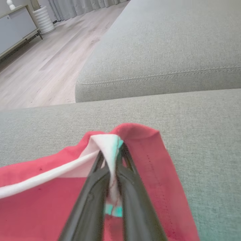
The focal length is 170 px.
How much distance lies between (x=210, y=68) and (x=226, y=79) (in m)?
0.040

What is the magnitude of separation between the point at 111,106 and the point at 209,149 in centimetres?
16.3

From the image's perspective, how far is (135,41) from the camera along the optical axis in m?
0.487

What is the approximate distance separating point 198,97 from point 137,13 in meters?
0.589

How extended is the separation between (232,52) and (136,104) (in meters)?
0.246

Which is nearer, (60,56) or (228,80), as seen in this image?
(228,80)

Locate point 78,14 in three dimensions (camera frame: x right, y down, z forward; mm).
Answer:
(-822, -2092, 3328)

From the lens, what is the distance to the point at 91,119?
0.852 ft

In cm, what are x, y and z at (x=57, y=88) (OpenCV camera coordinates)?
(-49.2, -24.6, 127.9)

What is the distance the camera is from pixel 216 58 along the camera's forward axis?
0.358 m

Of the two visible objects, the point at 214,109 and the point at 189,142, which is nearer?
the point at 189,142

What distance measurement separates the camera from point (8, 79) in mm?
1740

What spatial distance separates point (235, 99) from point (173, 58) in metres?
0.200

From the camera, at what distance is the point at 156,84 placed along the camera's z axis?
39.2 cm

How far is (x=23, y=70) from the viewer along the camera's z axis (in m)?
1.832

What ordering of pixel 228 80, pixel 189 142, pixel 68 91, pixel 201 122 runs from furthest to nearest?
1. pixel 68 91
2. pixel 228 80
3. pixel 201 122
4. pixel 189 142

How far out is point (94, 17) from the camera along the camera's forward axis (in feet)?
9.017

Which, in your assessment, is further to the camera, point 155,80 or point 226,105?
point 155,80

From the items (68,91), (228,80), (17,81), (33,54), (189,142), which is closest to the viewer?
(189,142)

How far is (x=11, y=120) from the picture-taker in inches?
13.02

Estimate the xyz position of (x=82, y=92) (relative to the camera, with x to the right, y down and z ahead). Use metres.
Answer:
(-0.107, -0.078, 0.464)

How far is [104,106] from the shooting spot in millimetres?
289

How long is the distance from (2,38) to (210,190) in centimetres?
268.8
